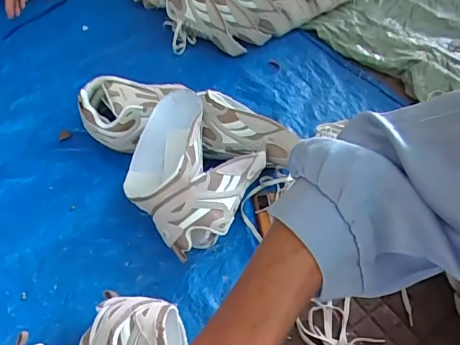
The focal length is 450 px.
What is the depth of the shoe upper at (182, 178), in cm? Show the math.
Edge pixels: (264, 151), (176, 255)
True size ~ 24.7 cm
Size in the image = sqrt((264 - 176)**2 + (255 - 151)**2) = 136 px
Depth = focal length * true size / size in the image = 450 * 24.7 / 136 = 81.7 cm
